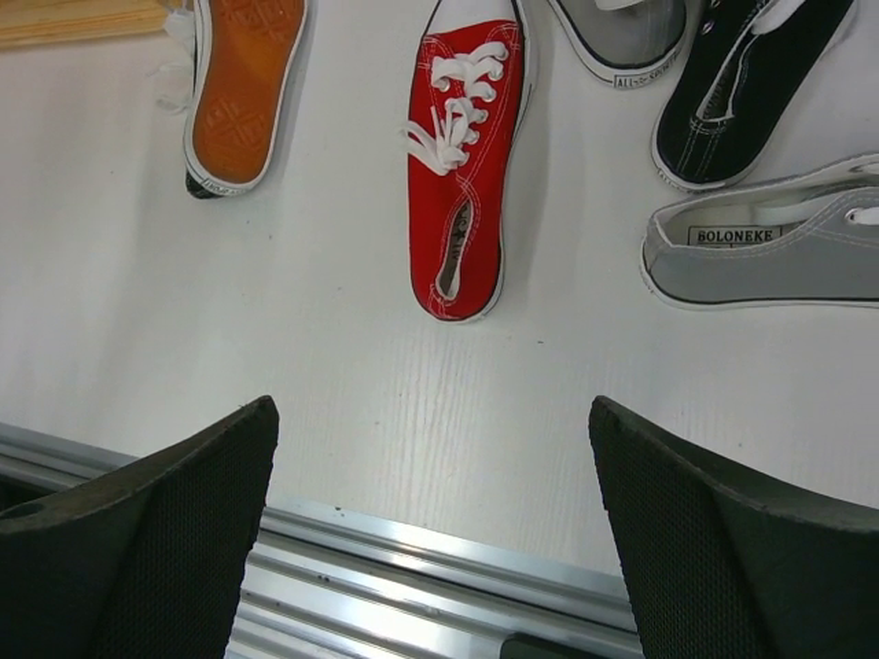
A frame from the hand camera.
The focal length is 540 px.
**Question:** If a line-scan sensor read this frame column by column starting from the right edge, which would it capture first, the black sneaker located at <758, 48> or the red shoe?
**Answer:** The black sneaker.

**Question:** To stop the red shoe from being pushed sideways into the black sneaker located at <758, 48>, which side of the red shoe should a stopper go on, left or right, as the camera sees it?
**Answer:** Right.

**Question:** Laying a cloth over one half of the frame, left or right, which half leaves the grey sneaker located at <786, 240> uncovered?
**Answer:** Left.

